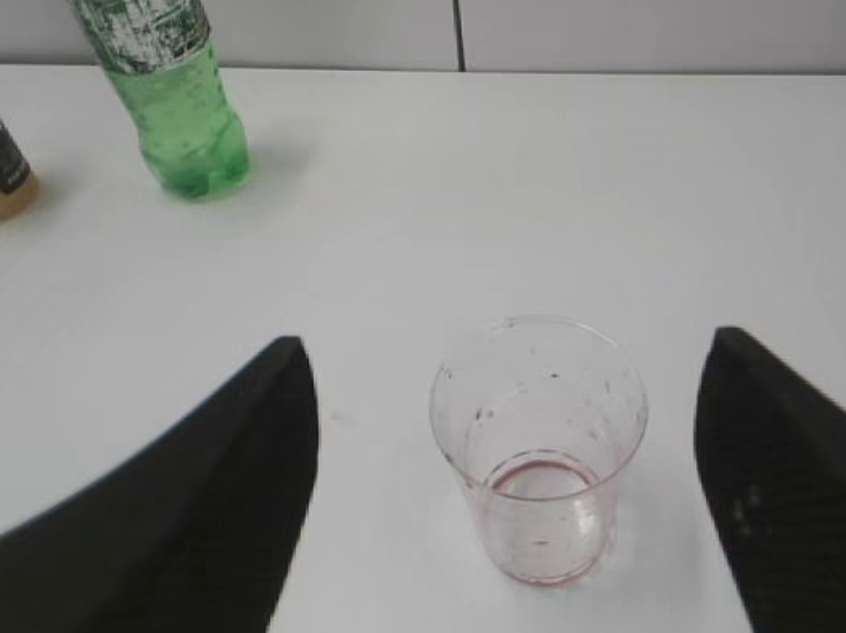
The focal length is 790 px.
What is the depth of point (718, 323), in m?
0.398
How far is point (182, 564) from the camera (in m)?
0.072
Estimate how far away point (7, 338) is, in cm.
40.9
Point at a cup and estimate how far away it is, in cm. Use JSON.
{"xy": [537, 445], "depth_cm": 35.3}
